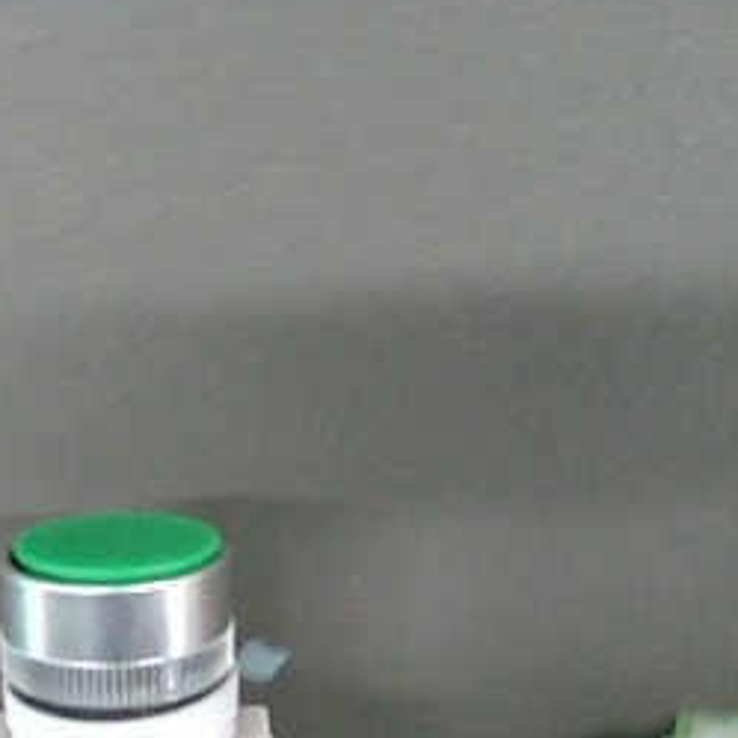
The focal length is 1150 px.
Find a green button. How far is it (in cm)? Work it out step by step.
Pixel: (114, 546)
Edges: (13, 546), (220, 546)
Size in pixels = 220 − 13 = 207 px
Physical size ≈ 2.4 cm
Distance from the camera = focal length × physical size / size in pixels = 1150 × 2.4 / 207 = 13.3 cm
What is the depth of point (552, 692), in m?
0.176
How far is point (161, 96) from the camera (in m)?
0.154
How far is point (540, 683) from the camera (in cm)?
17.6
